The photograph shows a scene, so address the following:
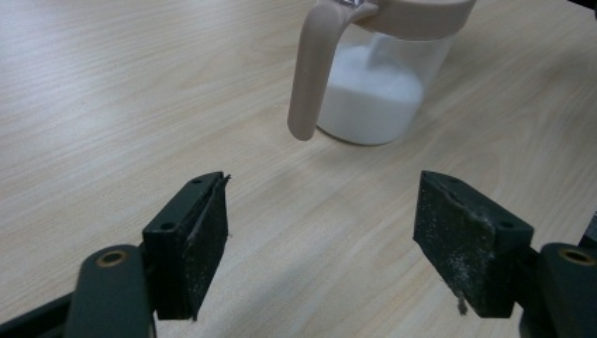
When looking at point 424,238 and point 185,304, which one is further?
point 424,238

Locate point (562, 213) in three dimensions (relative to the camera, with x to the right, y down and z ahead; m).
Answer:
(0.160, 0.027, 0.184)

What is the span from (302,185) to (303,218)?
0.023 meters

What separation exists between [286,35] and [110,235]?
0.224 meters

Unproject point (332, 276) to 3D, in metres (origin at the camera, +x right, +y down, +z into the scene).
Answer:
(0.016, 0.050, 0.143)

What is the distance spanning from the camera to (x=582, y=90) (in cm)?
27.8

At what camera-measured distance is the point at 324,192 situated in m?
0.175

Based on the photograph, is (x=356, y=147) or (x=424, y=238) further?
(x=356, y=147)

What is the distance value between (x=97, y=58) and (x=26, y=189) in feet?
0.401

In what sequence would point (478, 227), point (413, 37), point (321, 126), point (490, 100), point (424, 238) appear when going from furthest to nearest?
1. point (490, 100)
2. point (321, 126)
3. point (413, 37)
4. point (424, 238)
5. point (478, 227)

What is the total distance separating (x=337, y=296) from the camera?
0.452 feet

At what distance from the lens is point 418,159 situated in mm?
199

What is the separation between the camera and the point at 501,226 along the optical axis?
0.216ft

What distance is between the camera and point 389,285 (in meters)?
0.144

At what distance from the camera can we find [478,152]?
0.691ft

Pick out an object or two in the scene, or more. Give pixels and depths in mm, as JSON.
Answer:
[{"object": "jar", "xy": [378, 90], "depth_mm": 168}]

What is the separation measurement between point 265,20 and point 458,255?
28.8cm

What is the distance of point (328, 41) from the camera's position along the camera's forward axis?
0.423ft
